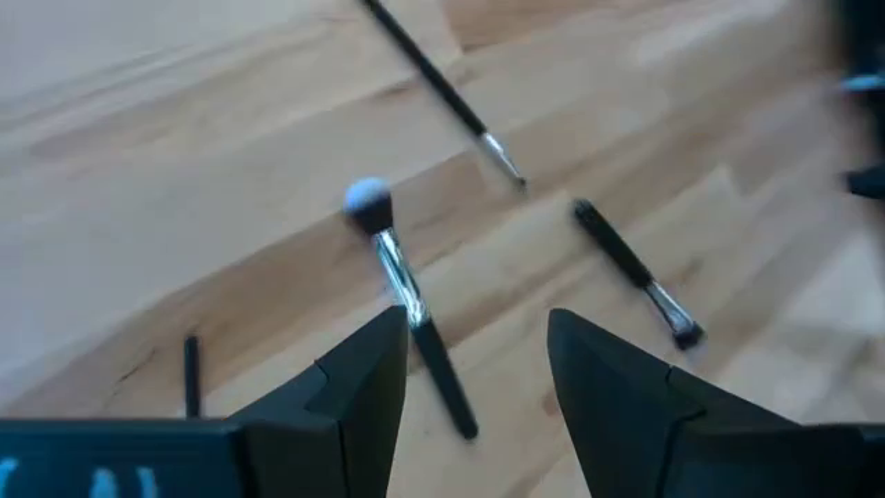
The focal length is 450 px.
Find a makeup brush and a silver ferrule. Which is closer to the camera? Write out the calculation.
Makeup brush: at (686, 329), depth ~ 30.2 cm
Silver ferrule: at (394, 263), depth ~ 21.5 cm
Depths: 21.5 < 30.2
Closer to the camera: silver ferrule
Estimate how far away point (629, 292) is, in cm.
28.1
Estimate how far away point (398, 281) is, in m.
0.215
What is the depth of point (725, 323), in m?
0.320
